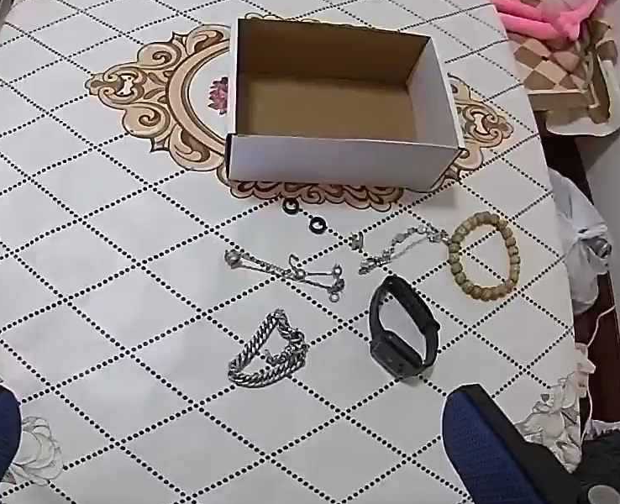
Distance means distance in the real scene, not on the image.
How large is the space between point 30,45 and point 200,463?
1.376 ft

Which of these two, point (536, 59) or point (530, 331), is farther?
point (536, 59)

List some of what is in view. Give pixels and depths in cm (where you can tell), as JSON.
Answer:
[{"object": "wooden bead bracelet", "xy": [482, 255]}, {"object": "thick silver chain", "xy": [268, 348]}, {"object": "open cardboard box", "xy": [341, 103], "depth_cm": 46.0}, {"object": "patterned table", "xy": [90, 271], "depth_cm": 36.5}, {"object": "black wristband", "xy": [404, 329], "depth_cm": 39.5}]

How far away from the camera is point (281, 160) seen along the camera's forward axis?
0.385 meters

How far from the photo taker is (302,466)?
0.346 meters

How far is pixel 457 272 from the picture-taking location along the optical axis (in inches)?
16.44

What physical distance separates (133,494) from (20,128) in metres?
0.323

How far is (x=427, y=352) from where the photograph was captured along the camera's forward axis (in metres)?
0.385

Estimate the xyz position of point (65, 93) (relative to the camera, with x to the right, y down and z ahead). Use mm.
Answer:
(-220, -146, 416)

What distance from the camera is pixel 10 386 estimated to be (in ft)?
1.055

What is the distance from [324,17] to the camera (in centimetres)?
50.2

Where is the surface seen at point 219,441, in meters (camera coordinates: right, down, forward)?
(-0.060, 0.134, 0.341)

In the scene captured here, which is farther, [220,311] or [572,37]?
[572,37]

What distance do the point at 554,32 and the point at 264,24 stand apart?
747mm

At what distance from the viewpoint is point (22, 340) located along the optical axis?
1.099 feet

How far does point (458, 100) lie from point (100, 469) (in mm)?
459

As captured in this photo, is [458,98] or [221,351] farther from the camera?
[458,98]

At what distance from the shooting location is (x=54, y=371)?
1.093ft
